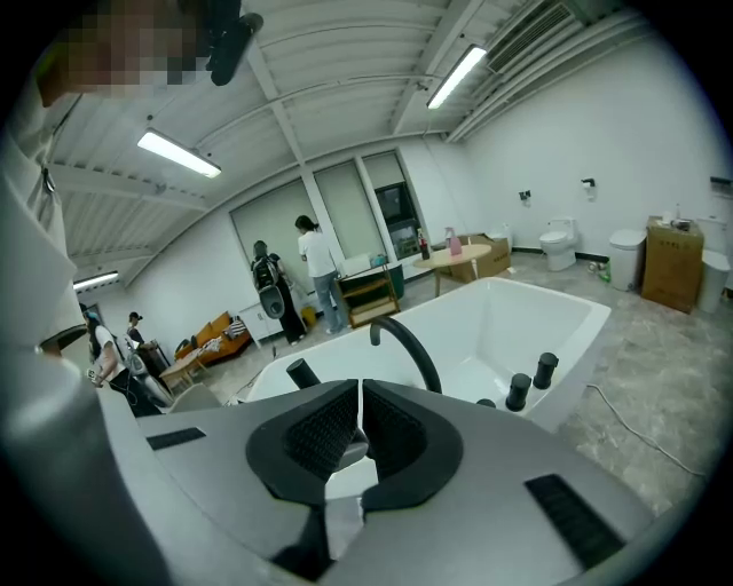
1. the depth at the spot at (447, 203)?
Around 2.94 meters.
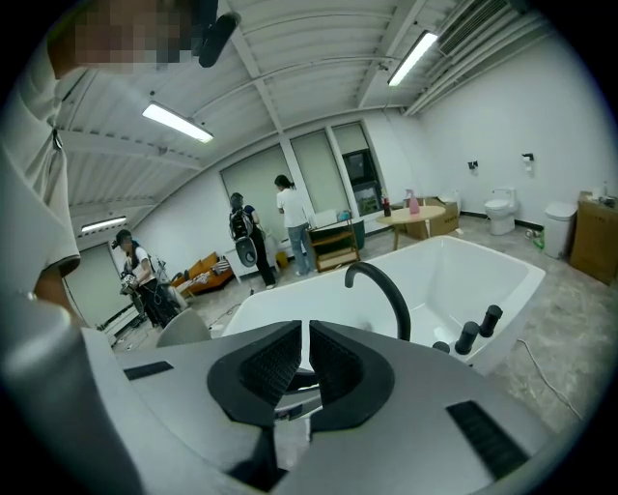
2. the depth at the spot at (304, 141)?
Around 2.67 meters.
